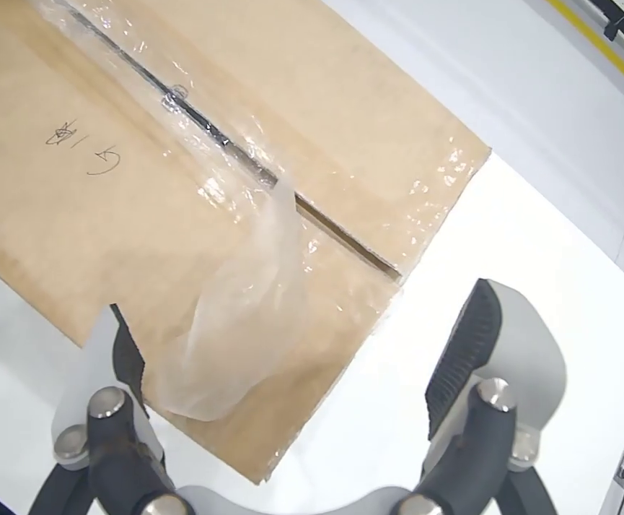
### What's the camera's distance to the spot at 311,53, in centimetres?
21.0 centimetres

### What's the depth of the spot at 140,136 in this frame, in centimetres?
17.3 centimetres

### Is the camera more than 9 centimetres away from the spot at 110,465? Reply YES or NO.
NO

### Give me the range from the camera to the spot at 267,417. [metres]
0.151 metres

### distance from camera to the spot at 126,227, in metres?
0.161 metres

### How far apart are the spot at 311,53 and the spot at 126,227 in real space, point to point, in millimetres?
147 millimetres

